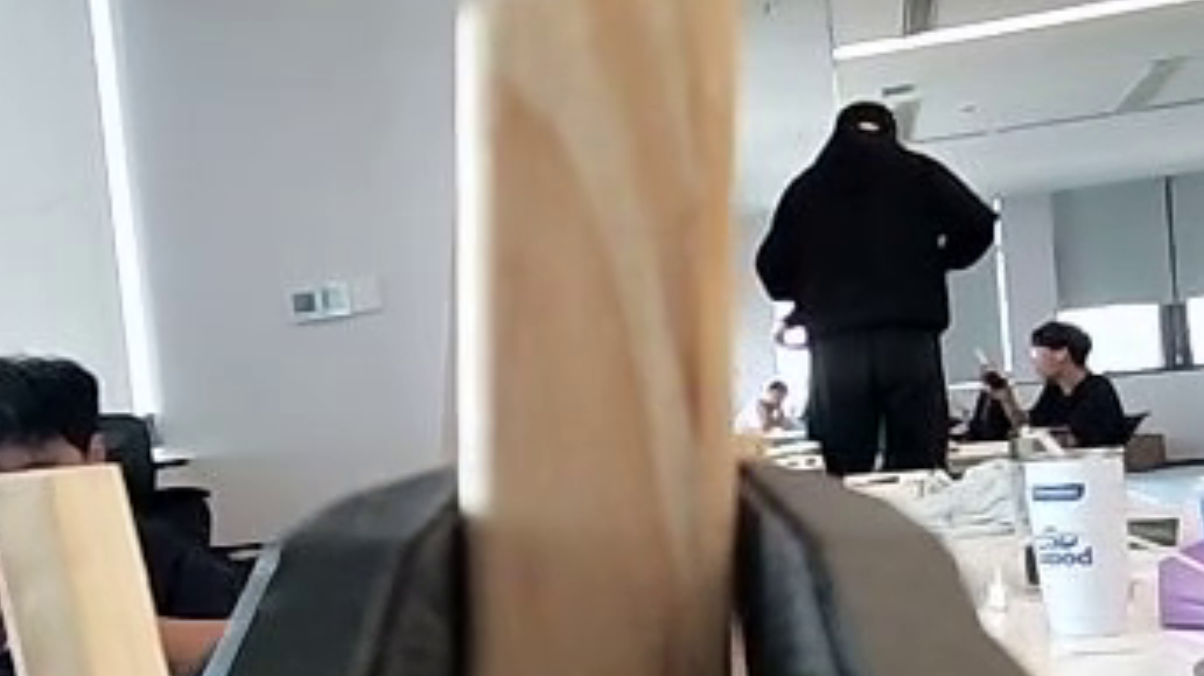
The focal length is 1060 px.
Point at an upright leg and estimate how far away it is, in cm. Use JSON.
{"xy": [607, 173], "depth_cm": 8.2}
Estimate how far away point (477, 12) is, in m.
0.085
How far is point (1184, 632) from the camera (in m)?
0.959
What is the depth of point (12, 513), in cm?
24.6
